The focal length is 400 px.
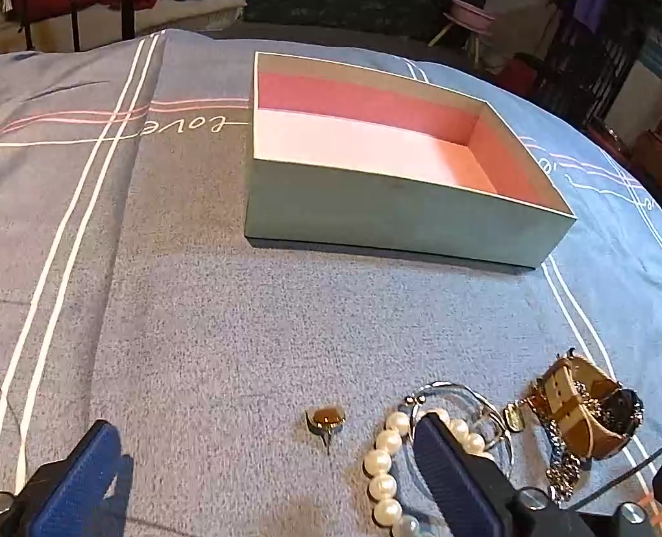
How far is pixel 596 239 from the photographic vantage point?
31.5cm

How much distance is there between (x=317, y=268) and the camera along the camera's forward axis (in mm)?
198

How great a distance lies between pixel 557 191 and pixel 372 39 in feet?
8.294

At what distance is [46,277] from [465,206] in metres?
0.220

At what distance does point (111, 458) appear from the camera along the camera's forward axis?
0.092 meters

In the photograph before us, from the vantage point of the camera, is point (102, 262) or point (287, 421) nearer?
point (287, 421)

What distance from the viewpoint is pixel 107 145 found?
24.9cm

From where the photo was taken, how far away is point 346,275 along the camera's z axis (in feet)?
0.656

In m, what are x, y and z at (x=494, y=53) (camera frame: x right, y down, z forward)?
(1.335, -1.697, 2.627)

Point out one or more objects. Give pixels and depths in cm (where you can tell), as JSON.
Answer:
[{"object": "metal chain", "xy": [561, 469]}, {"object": "tan-strap watch", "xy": [587, 411], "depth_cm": 14.8}, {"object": "open box", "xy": [398, 216], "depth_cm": 20.3}, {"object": "bed", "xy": [204, 294], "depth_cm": 17.2}, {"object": "pearl bracelet", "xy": [389, 495]}, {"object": "amber-stone ring", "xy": [327, 417]}]

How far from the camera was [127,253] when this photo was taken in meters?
0.181

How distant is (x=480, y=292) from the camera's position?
22.0cm

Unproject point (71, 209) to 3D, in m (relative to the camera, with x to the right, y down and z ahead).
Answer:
(-0.152, -0.040, 0.200)

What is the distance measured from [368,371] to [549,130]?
0.472 m

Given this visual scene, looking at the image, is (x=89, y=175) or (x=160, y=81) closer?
(x=89, y=175)

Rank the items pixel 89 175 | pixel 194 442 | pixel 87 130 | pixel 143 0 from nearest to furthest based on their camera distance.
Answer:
pixel 194 442, pixel 89 175, pixel 87 130, pixel 143 0

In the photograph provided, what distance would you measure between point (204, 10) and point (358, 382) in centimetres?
144.9

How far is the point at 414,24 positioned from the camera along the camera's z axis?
247.6cm
